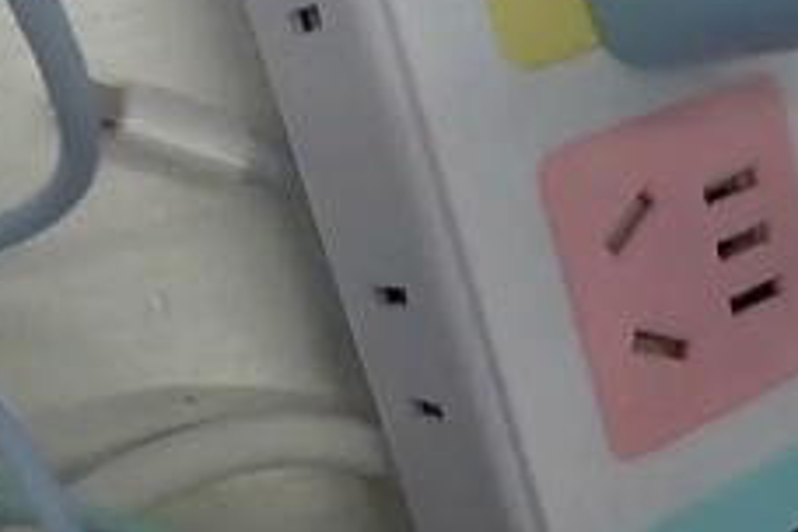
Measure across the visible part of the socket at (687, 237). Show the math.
True size ≈ 3.4 cm
Edges: (654, 116), (734, 410)
Size in the image = √((734 − 654)² + (410 − 116)²) = 305 px
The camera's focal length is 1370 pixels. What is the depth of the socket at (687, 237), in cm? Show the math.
Distance = focal length × true size / size in the image = 1370 × 3.4 / 305 = 15.3 cm
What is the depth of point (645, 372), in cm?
14.6
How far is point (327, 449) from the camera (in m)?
0.167
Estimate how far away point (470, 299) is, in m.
0.134
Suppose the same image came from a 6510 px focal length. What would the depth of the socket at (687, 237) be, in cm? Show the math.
Distance = focal length × true size / size in the image = 6510 × 3.4 / 305 = 72.6 cm
